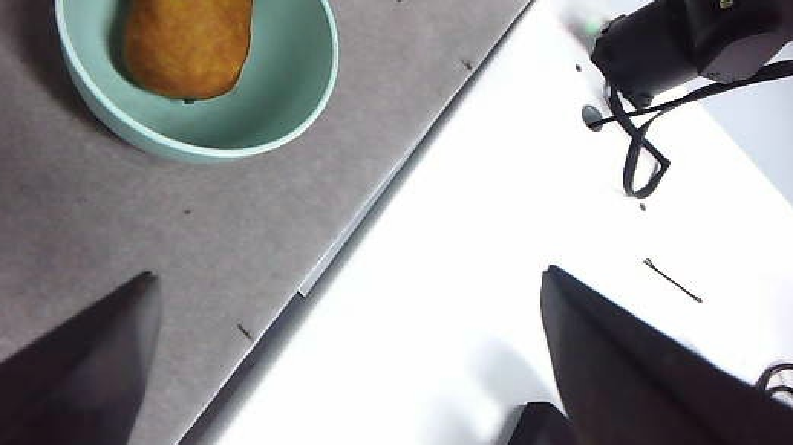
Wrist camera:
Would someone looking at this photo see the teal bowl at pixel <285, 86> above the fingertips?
yes
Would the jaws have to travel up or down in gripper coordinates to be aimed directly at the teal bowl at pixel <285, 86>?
down
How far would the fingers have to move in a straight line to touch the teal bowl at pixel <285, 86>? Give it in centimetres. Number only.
21.5
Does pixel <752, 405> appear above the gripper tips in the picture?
no
